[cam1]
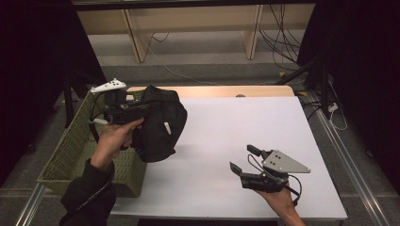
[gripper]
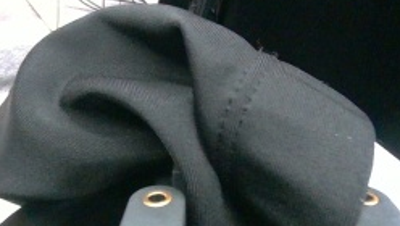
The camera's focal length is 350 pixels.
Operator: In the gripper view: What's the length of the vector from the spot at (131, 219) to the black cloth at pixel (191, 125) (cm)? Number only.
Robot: 2.5
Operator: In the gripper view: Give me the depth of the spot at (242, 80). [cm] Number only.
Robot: 7.8
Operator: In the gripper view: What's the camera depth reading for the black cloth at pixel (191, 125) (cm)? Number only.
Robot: 8.3
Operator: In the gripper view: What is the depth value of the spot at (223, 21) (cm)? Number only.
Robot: 164.8
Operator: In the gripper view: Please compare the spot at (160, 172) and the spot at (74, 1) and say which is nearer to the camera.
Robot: spot at (160, 172)
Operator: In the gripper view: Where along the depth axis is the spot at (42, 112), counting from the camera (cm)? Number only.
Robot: 9.6
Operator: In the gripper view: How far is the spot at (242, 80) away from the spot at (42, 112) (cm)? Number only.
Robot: 5.6
